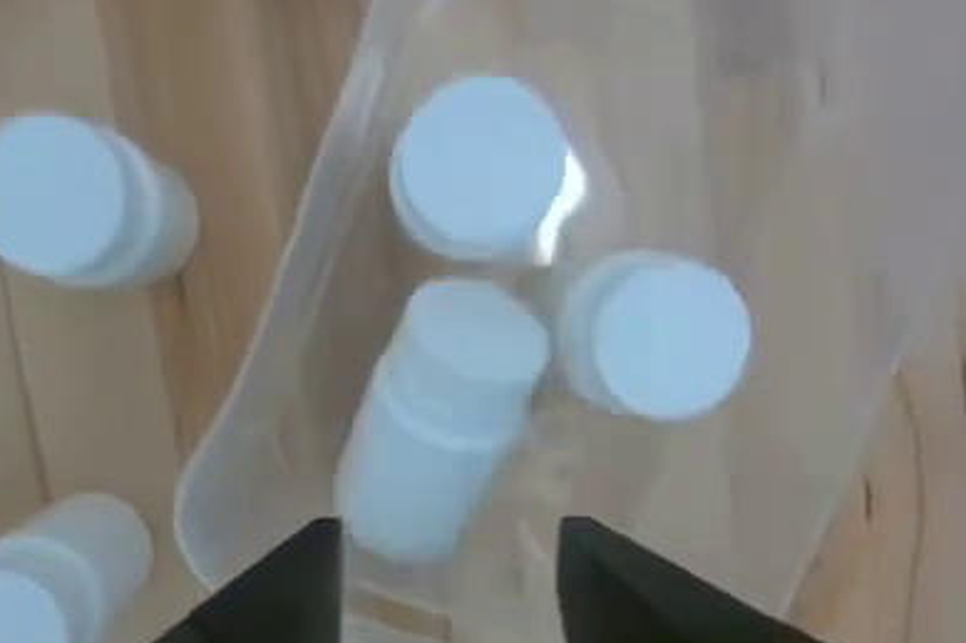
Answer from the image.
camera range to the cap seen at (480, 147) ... 172 mm
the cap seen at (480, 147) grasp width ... 35 mm
